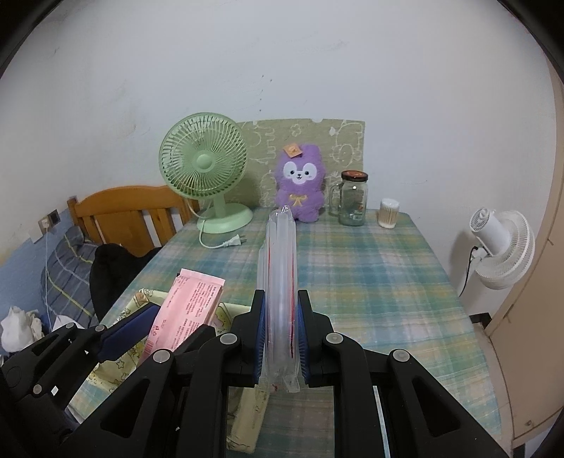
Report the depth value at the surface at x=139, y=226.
82.4 cm.
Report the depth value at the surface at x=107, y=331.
8.9 cm.
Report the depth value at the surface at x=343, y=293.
37.4 cm.
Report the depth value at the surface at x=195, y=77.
50.2 cm.
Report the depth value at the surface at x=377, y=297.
35.5 cm.
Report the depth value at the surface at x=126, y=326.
10.0 cm.
